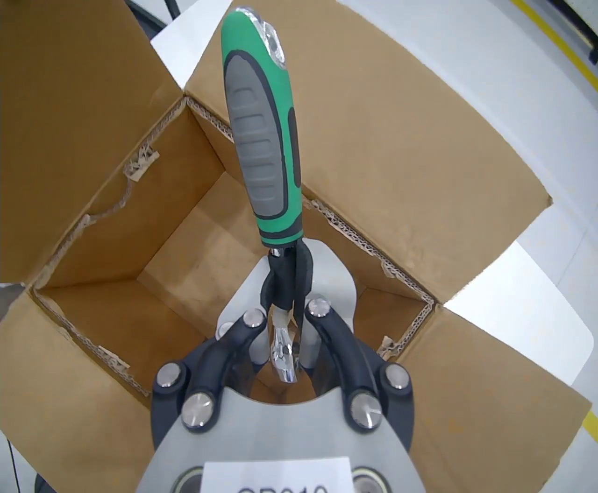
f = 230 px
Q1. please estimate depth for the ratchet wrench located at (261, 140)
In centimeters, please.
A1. 8.5cm

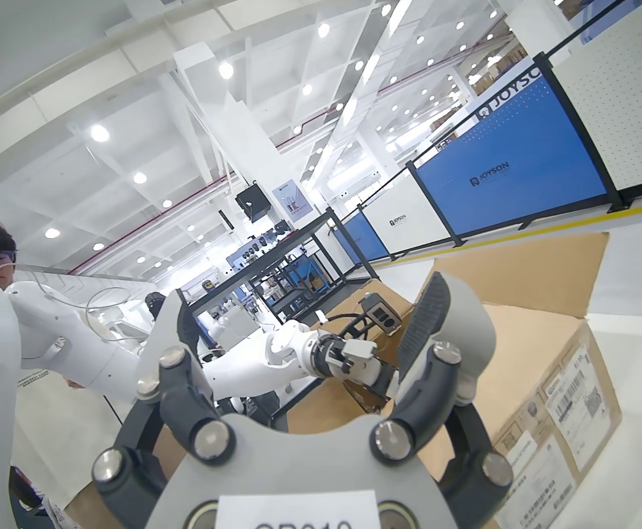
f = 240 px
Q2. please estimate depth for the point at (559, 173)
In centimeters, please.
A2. 169.9cm

